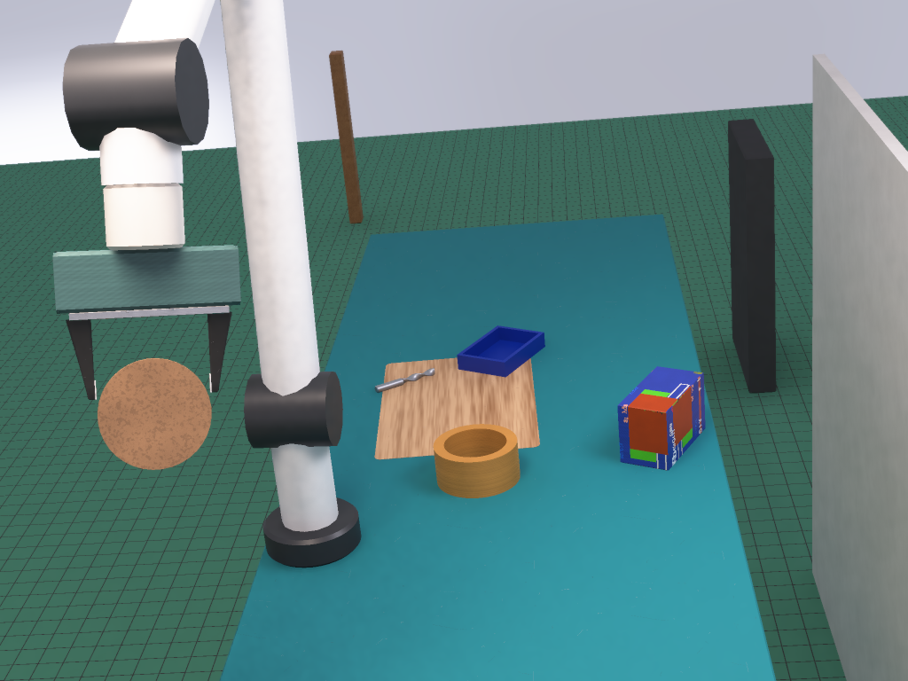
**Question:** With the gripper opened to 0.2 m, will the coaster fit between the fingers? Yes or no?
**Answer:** yes

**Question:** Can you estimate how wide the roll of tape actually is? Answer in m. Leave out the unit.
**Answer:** 0.10

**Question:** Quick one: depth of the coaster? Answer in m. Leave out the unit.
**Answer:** 1.18

